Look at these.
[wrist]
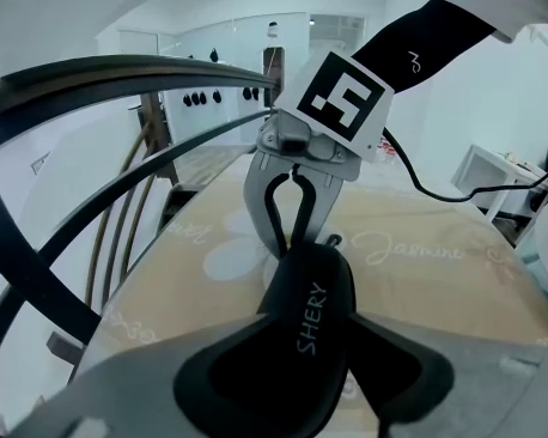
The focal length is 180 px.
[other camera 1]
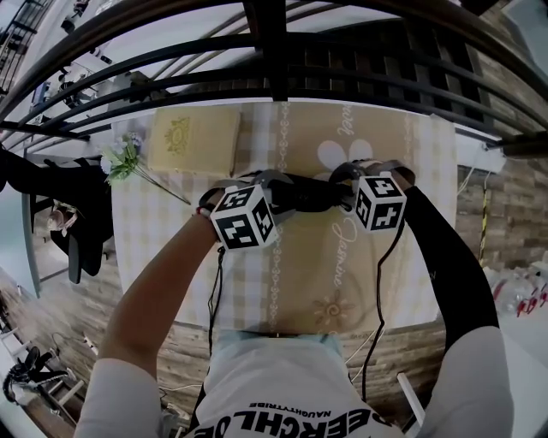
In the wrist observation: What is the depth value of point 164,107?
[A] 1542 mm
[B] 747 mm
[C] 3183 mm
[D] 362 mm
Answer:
[C] 3183 mm
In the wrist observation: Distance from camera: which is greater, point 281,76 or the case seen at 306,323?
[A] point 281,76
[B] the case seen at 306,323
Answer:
[A] point 281,76
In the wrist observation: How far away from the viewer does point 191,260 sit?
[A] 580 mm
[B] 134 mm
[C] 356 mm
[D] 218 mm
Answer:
[D] 218 mm
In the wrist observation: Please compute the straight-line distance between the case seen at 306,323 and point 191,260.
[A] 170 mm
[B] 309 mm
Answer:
[A] 170 mm
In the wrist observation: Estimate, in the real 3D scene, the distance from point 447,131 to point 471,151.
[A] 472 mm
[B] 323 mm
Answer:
[B] 323 mm
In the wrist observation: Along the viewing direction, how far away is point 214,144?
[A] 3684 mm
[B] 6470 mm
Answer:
[A] 3684 mm
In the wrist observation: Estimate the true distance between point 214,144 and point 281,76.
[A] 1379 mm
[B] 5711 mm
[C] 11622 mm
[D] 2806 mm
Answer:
[D] 2806 mm
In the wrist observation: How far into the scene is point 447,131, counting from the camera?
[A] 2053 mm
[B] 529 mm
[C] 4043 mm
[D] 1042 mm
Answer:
[D] 1042 mm
